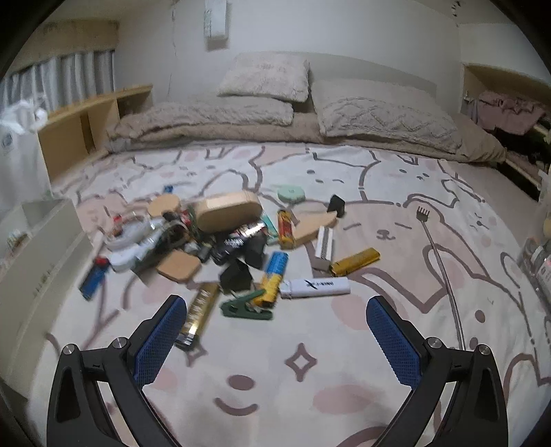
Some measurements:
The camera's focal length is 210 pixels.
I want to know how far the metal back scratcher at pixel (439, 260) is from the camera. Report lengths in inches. 9.7 in
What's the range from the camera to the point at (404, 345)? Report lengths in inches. 2.6 in
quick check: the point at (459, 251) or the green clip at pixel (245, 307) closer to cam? the green clip at pixel (245, 307)
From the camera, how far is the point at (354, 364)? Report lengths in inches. 6.1 in
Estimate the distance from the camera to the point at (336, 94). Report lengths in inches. 28.1 in
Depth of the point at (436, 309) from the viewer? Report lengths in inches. 7.3 in
